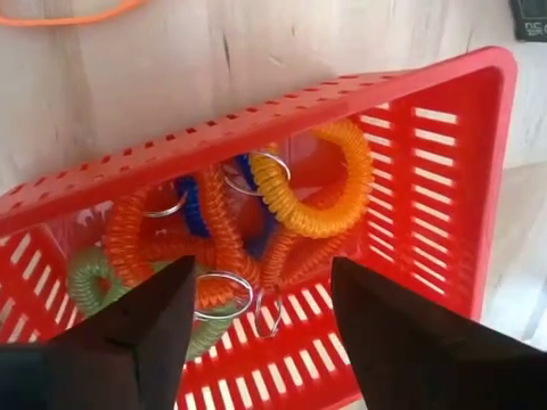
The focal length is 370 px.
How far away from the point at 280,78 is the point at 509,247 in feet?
0.605

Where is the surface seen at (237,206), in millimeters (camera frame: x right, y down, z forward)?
(-14, 1, 145)

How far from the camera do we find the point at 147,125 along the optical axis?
12.4 centimetres

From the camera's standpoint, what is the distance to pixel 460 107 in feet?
0.354

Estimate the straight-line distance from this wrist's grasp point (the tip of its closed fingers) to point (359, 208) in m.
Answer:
0.050

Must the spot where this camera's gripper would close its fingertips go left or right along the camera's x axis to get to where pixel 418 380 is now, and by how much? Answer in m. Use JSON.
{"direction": "right", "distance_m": 0.027}

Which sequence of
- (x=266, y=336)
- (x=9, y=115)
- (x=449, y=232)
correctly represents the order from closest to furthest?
(x=9, y=115)
(x=449, y=232)
(x=266, y=336)

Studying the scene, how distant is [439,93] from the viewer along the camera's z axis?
11.1 cm

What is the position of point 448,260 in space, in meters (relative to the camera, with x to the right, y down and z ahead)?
(0.062, 0.020, 0.138)

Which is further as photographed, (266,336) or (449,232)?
(266,336)

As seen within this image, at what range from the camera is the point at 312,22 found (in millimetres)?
130

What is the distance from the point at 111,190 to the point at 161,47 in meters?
0.062

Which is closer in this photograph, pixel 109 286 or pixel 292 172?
pixel 109 286

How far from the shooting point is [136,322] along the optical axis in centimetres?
6.3

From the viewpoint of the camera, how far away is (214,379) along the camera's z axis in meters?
0.148

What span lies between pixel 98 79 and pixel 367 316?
0.341 feet

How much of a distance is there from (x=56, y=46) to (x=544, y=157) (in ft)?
0.758

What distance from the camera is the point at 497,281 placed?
0.247 m

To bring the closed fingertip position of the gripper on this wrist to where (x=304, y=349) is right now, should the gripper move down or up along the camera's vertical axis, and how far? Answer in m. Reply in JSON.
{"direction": "down", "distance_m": 0.040}

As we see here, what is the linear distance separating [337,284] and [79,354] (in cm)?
7.5

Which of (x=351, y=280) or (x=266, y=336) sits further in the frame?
(x=266, y=336)

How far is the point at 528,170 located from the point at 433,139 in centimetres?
12.0

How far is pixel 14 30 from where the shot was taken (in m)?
0.099

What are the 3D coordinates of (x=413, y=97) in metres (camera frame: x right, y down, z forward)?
(0.043, -0.033, 0.120)

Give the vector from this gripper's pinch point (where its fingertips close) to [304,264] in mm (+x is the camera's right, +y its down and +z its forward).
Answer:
(14, 7, 52)

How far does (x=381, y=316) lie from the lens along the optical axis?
8.1 centimetres

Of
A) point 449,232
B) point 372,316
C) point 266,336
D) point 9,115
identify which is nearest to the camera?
point 372,316
